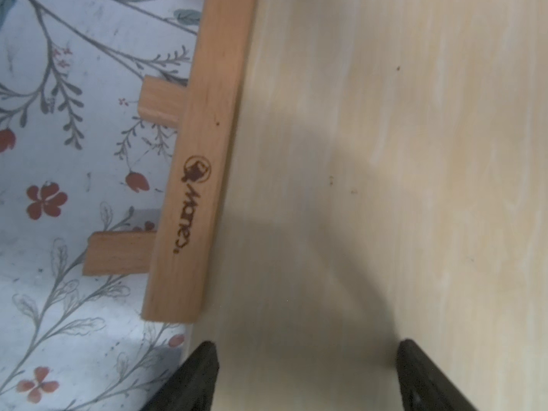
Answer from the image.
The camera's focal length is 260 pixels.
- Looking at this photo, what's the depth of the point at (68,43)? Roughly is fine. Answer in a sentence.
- The point at (68,43) lies at roughly 0.15 m from the camera.
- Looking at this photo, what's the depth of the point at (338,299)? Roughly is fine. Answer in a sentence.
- The point at (338,299) lies at roughly 0.10 m from the camera.
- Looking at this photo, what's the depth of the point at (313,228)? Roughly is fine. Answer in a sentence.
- The point at (313,228) lies at roughly 0.10 m from the camera.
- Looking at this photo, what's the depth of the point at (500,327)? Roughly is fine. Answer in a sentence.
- The point at (500,327) lies at roughly 0.09 m from the camera.
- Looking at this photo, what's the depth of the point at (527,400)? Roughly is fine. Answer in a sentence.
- The point at (527,400) lies at roughly 0.09 m from the camera.
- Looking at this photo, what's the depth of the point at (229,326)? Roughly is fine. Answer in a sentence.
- The point at (229,326) lies at roughly 0.10 m from the camera.
